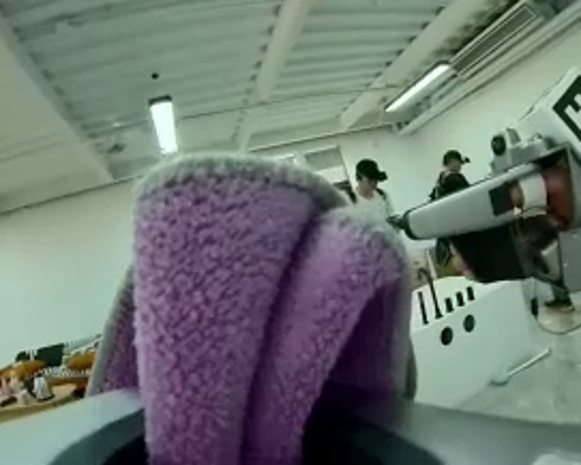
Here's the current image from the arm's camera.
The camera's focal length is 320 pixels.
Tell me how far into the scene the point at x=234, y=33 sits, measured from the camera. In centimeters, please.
229.2 centimeters
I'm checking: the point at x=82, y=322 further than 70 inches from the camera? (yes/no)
yes
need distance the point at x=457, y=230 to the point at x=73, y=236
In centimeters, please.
485.5 centimeters
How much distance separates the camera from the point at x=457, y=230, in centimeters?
24.4 centimeters
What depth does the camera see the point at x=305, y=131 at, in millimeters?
5085 millimeters
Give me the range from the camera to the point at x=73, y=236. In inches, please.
154.5 inches
